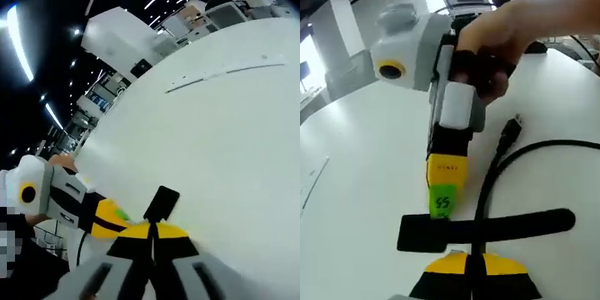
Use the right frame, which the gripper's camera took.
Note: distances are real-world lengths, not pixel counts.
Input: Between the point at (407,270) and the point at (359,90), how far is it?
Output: 702mm or so.
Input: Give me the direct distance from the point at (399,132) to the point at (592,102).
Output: Best guess: 311mm.
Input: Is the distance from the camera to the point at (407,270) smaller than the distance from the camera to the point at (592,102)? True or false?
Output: true
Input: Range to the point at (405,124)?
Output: About 288mm.
